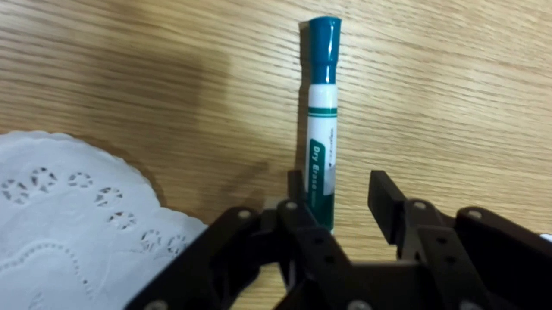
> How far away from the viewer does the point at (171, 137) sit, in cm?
18.2
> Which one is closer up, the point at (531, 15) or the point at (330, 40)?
point at (330, 40)
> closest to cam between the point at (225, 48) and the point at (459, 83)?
point at (225, 48)
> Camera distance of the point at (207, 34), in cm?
17.4
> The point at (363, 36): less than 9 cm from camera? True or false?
False
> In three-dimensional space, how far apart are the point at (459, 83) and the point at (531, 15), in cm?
6.8
